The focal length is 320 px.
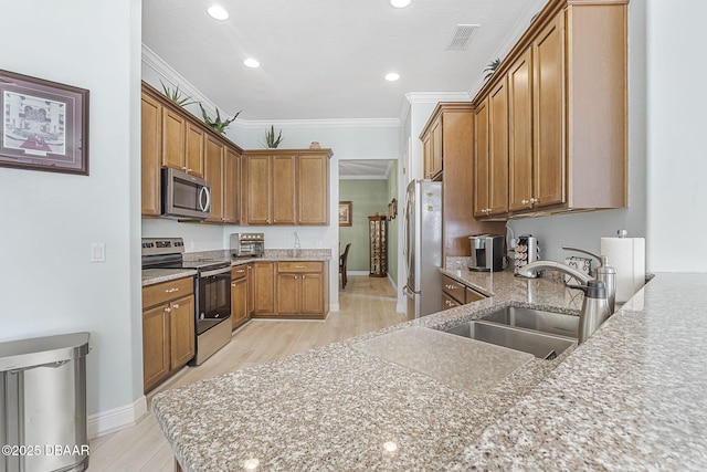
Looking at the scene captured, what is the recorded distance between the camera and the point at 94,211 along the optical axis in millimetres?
1854

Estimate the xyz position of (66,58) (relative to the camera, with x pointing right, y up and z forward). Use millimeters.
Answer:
(-1622, 1006, 1788)

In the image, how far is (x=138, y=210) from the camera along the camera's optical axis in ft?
6.84

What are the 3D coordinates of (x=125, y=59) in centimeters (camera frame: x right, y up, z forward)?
(-141, 109, 196)

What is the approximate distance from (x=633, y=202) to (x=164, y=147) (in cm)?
339

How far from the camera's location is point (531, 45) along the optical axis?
6.21 feet

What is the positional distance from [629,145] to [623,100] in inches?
9.1

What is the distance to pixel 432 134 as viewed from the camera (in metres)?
3.36

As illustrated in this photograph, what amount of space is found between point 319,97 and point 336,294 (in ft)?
9.38

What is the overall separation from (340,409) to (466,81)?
407 centimetres

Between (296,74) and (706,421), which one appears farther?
(296,74)

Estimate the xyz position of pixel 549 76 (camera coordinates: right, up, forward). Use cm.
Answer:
(107, 87, 173)

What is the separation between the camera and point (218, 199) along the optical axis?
4.02 meters

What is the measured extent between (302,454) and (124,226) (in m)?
2.05

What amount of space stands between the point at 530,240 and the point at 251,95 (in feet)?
12.0

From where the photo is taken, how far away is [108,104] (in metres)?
1.92

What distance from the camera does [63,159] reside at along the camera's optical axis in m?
1.75

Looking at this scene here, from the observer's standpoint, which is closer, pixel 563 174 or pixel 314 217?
pixel 563 174

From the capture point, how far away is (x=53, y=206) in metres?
1.74

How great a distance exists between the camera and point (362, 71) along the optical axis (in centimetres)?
348

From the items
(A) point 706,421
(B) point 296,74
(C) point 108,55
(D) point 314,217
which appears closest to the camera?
(A) point 706,421

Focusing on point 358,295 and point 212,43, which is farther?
point 358,295

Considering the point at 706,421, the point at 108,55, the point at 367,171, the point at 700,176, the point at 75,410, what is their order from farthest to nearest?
the point at 367,171 → the point at 108,55 → the point at 75,410 → the point at 700,176 → the point at 706,421
